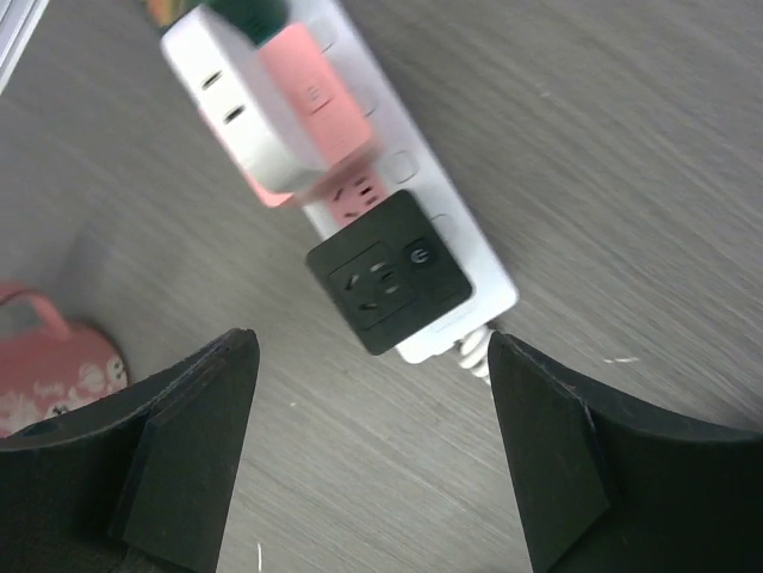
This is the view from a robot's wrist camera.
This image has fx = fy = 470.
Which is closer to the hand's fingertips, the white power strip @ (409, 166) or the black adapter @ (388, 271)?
the black adapter
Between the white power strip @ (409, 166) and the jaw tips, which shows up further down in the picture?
the jaw tips
